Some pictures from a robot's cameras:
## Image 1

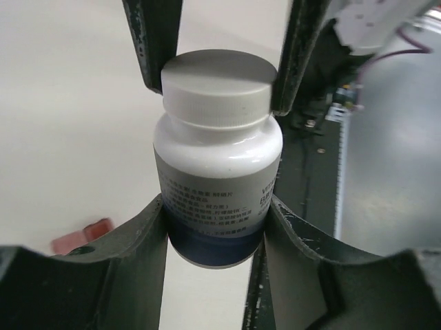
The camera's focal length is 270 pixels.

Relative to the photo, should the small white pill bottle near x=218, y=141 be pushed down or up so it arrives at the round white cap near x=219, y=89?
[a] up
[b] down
a
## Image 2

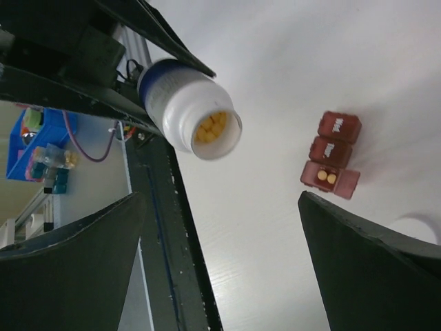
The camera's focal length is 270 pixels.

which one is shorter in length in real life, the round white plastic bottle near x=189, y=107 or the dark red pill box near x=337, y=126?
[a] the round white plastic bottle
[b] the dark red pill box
b
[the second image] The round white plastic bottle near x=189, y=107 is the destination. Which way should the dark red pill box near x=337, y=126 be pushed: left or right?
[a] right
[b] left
b
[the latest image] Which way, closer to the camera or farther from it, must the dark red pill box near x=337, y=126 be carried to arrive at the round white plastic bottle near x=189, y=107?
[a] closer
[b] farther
a
